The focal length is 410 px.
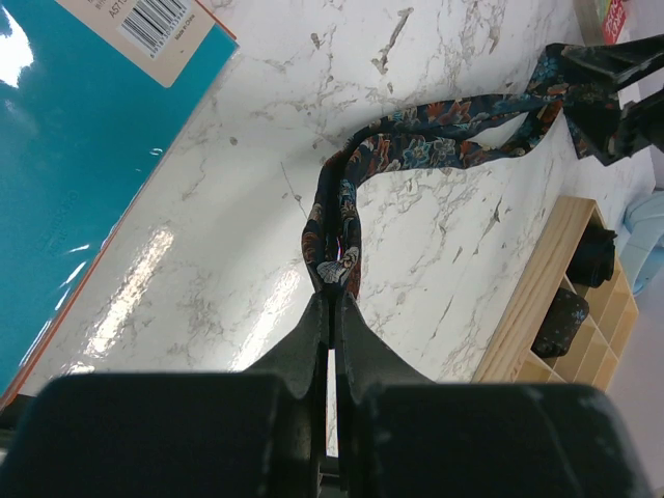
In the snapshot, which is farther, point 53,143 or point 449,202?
point 449,202

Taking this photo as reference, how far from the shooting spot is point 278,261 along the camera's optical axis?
1.005 feet

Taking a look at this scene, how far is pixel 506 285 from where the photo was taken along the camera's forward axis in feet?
1.780

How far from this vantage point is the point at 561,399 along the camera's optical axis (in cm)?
3.3

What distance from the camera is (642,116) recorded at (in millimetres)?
385

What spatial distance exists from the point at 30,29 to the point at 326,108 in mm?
183

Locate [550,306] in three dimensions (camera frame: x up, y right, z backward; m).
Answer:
(-0.072, 0.277, -0.527)

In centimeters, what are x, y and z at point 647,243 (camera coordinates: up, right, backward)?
(1.4, 55.6, -72.1)

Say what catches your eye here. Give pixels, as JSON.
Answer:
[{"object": "tie", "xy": [437, 145]}]

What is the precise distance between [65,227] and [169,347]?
0.378 feet

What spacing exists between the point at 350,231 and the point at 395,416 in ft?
0.438

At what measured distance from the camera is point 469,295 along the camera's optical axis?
48.9 centimetres

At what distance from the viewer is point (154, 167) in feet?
0.644

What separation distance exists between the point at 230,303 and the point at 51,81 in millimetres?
170

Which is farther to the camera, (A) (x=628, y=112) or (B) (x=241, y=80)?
(A) (x=628, y=112)

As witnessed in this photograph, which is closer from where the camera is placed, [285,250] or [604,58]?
[285,250]

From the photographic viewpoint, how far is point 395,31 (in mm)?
324

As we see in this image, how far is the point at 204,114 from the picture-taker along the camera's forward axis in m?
0.248
